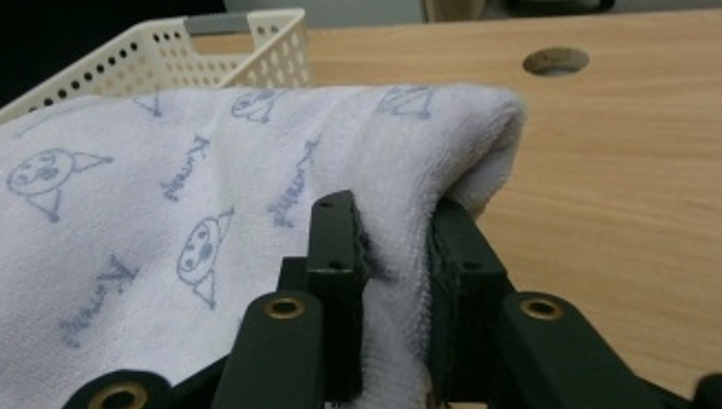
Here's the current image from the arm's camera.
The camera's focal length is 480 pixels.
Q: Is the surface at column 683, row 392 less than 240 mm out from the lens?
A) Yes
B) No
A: A
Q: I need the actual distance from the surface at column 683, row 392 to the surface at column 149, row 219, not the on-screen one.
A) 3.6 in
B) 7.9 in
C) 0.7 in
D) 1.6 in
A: B
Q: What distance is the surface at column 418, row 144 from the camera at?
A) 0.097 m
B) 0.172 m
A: A
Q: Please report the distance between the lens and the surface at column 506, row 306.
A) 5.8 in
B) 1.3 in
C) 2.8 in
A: C
